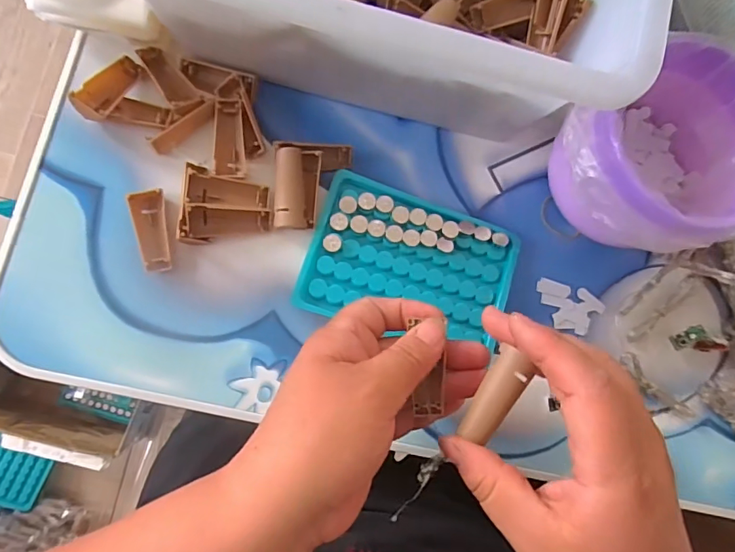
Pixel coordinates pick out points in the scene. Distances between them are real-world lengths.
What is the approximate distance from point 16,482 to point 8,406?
0.386 ft

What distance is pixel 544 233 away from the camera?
332mm

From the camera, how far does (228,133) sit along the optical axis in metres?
0.306

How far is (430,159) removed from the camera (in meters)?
0.329

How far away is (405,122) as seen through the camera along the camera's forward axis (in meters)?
0.330

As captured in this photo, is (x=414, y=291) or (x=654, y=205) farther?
(x=414, y=291)

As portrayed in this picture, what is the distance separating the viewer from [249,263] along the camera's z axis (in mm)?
305

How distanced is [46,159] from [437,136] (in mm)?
250

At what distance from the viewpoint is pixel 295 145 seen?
0.300 m

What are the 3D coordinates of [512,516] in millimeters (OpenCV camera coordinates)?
(62, 103, 204)

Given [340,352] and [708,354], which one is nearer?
[340,352]

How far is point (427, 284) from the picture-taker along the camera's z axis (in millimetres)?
311

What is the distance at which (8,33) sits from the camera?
79.4 centimetres

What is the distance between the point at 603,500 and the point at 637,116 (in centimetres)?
26.2

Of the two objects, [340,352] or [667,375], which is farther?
[667,375]

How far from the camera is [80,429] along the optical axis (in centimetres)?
70.0

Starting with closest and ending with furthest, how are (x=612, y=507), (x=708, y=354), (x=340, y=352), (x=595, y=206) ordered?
(x=612, y=507)
(x=340, y=352)
(x=595, y=206)
(x=708, y=354)

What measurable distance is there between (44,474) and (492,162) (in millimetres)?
796

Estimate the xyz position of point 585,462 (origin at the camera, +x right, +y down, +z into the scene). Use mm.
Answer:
(84, 71, 183)

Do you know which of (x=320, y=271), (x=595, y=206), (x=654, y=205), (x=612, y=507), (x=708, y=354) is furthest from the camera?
(x=708, y=354)

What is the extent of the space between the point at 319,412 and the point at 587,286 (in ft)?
0.742

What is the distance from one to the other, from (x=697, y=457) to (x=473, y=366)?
206mm

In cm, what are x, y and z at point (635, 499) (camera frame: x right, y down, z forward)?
(9.9, 8.2, 17.6)
